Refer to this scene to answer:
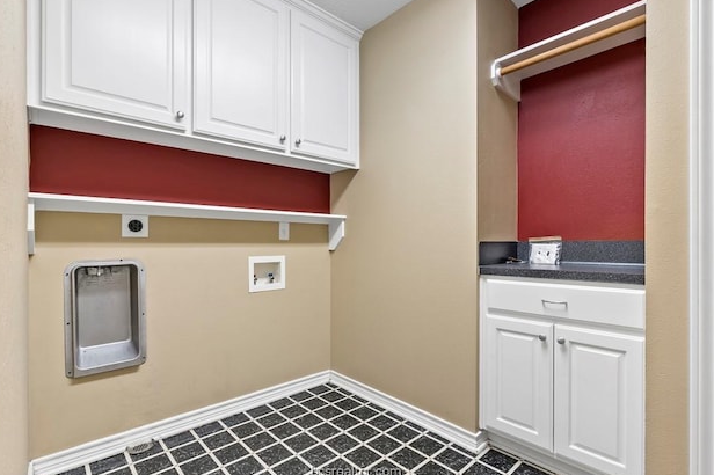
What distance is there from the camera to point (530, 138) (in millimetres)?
2093

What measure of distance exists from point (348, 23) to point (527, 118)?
48.8 inches

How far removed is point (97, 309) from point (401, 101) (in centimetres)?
194

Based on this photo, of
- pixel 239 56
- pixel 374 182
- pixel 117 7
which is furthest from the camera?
pixel 374 182

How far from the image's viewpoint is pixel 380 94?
2263mm

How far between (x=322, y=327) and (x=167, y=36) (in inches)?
75.3

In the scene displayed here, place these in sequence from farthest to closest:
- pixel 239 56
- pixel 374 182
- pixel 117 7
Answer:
pixel 374 182 → pixel 239 56 → pixel 117 7

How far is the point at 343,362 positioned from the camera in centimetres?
253

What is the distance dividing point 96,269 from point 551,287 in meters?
2.09

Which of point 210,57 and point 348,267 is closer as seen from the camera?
point 210,57

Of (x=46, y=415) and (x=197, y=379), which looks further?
(x=197, y=379)

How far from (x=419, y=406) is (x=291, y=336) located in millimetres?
914

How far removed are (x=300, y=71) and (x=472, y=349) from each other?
1.77 metres

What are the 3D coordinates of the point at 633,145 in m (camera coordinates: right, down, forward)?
(1.31, -0.44, 1.74)

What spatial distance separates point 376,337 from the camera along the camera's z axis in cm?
230

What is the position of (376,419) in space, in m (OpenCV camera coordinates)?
(0.11, 1.02, 2.04)

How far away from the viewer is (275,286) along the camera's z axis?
2.34m

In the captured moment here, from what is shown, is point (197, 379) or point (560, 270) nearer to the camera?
point (560, 270)

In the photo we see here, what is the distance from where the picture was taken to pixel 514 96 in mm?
2062

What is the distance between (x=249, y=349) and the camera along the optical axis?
221cm

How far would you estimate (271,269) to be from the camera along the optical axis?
2.37 m

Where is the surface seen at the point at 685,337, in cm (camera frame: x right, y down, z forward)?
(80, 24, 89)

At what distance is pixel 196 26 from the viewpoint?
170 centimetres
